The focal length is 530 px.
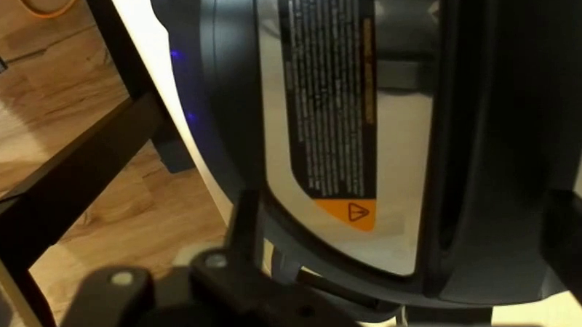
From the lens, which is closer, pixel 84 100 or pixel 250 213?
pixel 250 213

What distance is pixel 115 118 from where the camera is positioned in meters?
1.001

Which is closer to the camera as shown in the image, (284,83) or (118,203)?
(284,83)

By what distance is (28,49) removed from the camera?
4.293 feet

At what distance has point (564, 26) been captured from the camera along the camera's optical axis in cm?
14.5

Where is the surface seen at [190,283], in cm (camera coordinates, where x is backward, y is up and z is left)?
(-11.3, -2.5, 2.1)

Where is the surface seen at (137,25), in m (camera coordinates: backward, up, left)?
(-0.471, 0.121, 0.134)

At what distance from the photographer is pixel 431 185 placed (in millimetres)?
173

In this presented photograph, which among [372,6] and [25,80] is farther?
[25,80]

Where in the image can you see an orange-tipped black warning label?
(333, 58)

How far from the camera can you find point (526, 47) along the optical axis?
14.7 centimetres

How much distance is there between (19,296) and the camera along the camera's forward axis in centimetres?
55.6

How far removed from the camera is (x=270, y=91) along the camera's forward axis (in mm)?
174

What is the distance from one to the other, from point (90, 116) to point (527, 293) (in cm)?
132.3

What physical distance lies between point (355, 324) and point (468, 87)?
0.301ft

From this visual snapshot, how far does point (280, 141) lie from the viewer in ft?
0.596

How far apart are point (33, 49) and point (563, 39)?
1375 mm

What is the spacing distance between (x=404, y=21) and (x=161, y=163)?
1.301 m
